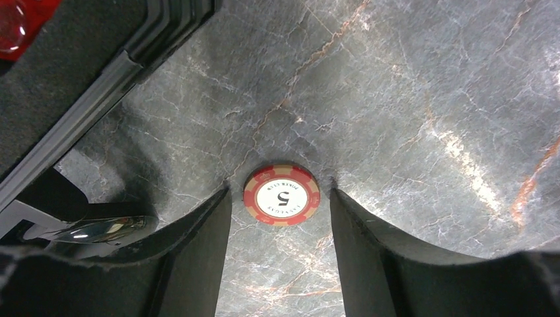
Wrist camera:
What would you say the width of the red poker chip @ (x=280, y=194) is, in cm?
Approx. 3.9 centimeters

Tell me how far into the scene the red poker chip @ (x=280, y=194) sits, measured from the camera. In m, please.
Approx. 0.148 meters

